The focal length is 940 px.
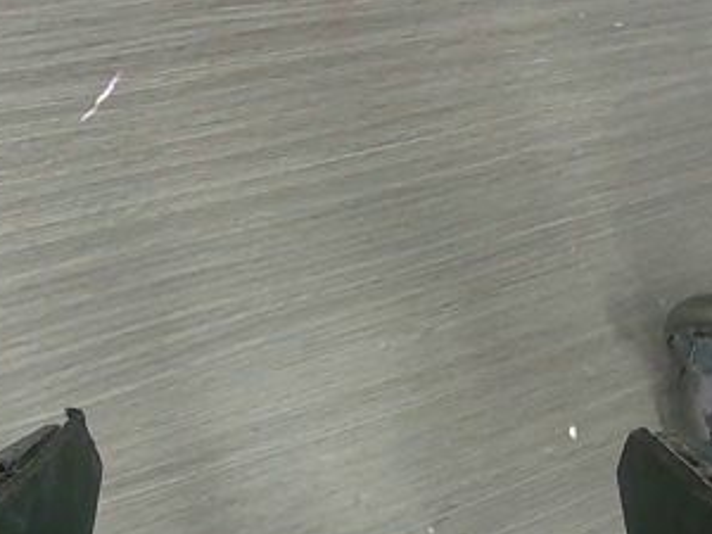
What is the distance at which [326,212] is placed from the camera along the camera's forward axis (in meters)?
0.388

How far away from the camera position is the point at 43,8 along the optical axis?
36.8 cm

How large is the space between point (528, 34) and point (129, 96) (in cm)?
19.1

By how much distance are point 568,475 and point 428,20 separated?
213 mm

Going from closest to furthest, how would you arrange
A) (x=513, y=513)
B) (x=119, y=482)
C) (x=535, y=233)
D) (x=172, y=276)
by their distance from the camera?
(x=119, y=482) → (x=172, y=276) → (x=513, y=513) → (x=535, y=233)

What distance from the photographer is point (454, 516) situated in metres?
0.375

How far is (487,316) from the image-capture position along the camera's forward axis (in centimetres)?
40.3

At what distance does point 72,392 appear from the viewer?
1.104 ft

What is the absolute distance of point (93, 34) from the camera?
373mm

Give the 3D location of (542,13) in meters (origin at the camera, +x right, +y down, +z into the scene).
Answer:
(0.089, -0.121, 0.453)

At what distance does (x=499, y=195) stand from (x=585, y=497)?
0.138 m

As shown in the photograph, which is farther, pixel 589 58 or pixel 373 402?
pixel 589 58

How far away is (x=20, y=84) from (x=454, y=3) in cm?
19.5

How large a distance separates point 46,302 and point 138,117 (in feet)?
0.268

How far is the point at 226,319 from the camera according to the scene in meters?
0.363

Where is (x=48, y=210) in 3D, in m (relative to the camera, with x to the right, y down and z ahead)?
(-0.113, -0.021, 0.350)

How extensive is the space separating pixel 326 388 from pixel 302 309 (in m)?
0.033

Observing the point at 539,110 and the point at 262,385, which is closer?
the point at 262,385

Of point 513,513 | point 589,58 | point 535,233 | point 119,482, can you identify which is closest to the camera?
point 119,482

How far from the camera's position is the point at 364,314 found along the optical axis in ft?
1.256

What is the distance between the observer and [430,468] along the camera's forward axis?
0.376 meters

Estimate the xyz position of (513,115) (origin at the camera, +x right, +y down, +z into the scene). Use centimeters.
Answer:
(7.3, -6.9, 43.3)

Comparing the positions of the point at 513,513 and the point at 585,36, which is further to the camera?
the point at 585,36
